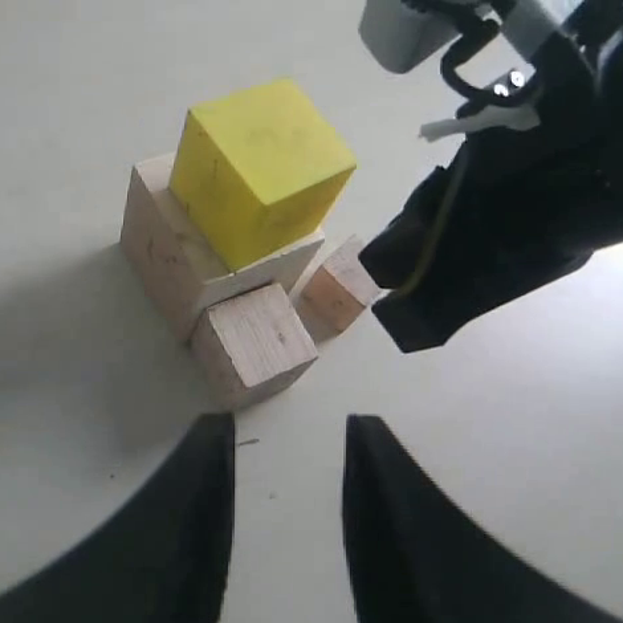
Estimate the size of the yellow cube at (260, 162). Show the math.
Physical size ≈ 8.3 cm
Endpoints: (189, 215), (322, 118)
Size in pixels = √((322 - 189)² + (215 - 118)²) = 165 px
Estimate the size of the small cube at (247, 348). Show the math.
Physical size ≈ 6.1 cm
Endpoints: (206, 370), (298, 321)
Size in pixels = √((298 - 206)² + (370 - 321)²) = 104 px
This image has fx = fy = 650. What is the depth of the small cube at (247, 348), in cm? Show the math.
Depth = focal length · physical size / size in pixels = 650 · 6.1 / 104 = 38.1 cm
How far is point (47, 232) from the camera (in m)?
0.40
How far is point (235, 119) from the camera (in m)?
0.30
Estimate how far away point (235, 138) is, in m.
0.30
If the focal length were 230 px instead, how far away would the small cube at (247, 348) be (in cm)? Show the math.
Depth = focal length · physical size / size in pixels = 230 · 6.1 / 104 = 13.5 cm
